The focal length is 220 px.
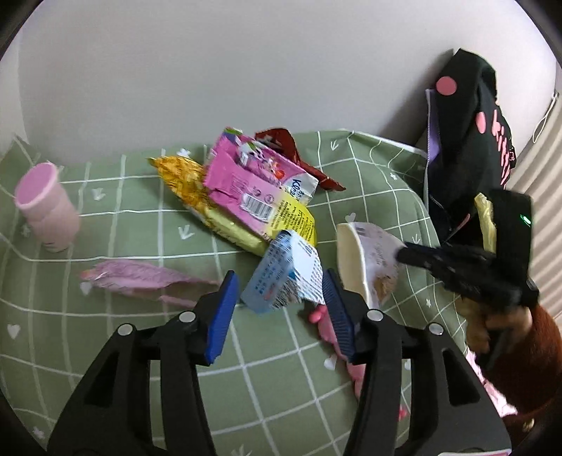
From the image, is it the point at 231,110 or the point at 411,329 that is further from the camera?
the point at 231,110

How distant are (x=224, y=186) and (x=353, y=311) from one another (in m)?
0.125

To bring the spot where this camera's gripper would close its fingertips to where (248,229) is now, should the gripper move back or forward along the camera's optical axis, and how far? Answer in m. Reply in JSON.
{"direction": "forward", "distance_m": 0.044}

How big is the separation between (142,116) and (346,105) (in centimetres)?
24.8

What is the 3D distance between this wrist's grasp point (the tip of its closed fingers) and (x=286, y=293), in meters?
0.015

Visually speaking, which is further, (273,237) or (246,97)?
(246,97)

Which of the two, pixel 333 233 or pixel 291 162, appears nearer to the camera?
pixel 291 162

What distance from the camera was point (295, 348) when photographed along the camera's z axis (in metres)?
0.154

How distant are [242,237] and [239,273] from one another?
31 mm

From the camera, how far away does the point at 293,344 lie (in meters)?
0.156

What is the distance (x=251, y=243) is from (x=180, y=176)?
0.267 ft

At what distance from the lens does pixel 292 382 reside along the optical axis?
13.5cm

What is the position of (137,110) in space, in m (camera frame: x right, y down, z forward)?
(-0.145, -0.118, 0.162)

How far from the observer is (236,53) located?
6.10 inches

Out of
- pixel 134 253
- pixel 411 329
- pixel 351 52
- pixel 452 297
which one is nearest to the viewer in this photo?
pixel 411 329

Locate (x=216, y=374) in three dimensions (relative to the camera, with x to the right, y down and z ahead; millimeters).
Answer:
(-45, 106, 121)

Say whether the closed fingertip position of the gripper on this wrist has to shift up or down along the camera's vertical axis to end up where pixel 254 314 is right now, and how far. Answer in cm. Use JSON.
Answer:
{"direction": "down", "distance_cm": 3.6}

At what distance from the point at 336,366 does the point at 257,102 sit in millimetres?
274

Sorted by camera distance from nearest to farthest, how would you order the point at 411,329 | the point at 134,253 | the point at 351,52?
the point at 411,329 < the point at 134,253 < the point at 351,52

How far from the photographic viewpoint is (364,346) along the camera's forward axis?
0.063 m

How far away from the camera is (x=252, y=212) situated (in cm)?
17.1

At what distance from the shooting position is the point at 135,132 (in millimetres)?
181

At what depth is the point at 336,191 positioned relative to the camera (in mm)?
257

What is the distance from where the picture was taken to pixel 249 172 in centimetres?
17.7

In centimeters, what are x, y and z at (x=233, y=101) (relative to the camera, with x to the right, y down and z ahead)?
(-4.9, -13.2, 20.0)

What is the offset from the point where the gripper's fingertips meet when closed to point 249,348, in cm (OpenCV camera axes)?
(-2.2, 5.8, 1.2)

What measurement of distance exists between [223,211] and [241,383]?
134 millimetres
